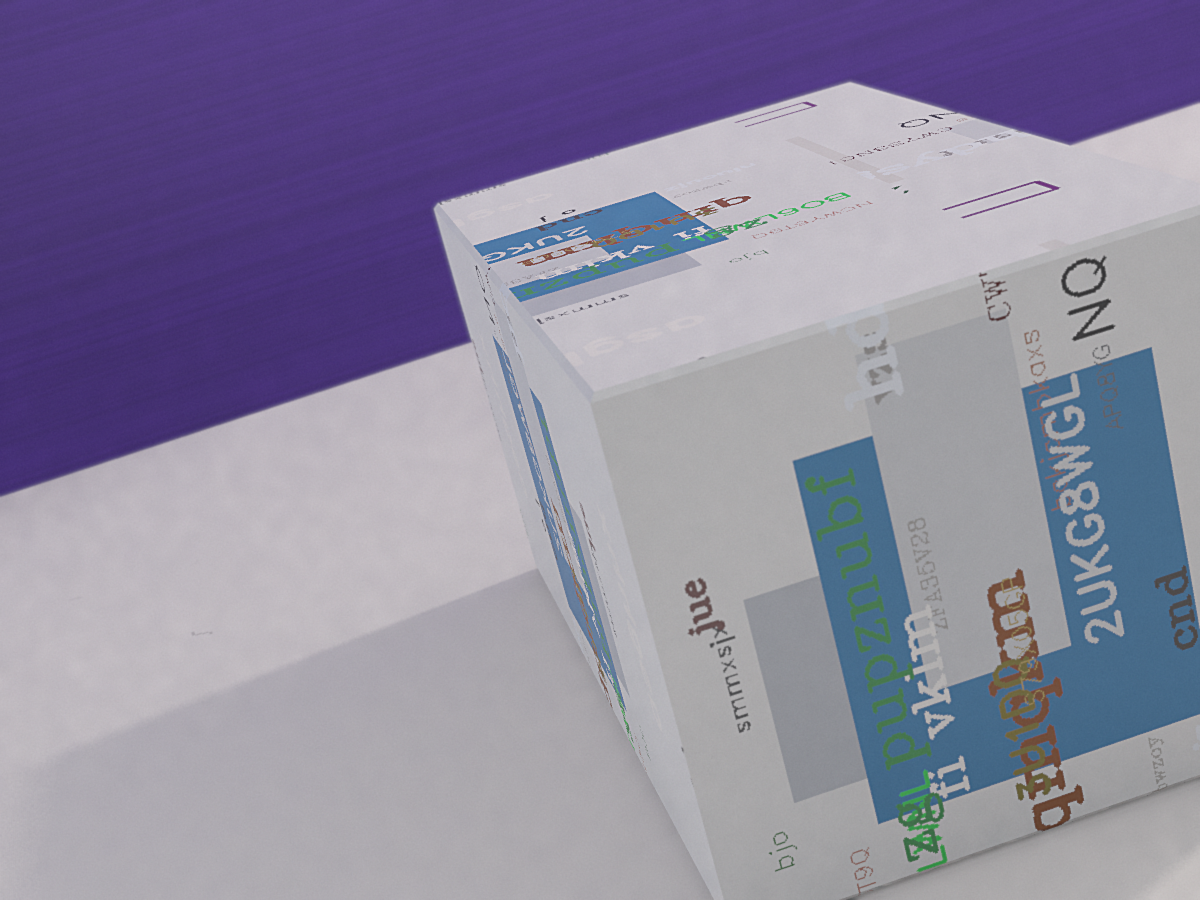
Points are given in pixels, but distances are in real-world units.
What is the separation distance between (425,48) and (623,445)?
1.398ft

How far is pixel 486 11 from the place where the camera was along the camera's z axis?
1.980 ft

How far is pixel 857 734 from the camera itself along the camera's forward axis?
210mm

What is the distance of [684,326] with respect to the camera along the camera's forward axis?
209mm

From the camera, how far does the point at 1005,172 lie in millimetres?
237

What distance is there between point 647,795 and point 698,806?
0.041 meters

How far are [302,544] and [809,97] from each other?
130 millimetres

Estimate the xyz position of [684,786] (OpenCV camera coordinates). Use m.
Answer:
(0.009, 0.037, 0.216)

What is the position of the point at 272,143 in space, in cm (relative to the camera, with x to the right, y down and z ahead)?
(-9.9, -9.2, 59.5)

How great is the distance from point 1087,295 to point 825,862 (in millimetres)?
67

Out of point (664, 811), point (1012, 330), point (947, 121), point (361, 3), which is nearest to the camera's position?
point (1012, 330)

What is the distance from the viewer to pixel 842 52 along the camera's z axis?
0.640 m

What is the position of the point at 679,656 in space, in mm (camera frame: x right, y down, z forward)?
(8, 21, 204)

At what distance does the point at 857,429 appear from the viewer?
201 millimetres

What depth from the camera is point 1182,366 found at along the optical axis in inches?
8.13

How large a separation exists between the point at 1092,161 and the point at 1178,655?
58mm

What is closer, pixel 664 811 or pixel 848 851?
pixel 848 851

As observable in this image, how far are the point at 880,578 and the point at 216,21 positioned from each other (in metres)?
0.425

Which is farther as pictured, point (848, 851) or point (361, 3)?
point (361, 3)

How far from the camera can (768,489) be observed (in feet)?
0.659

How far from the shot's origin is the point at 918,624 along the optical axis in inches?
8.20

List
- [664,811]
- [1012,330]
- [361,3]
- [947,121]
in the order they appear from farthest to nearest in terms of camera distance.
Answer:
[361,3], [947,121], [664,811], [1012,330]
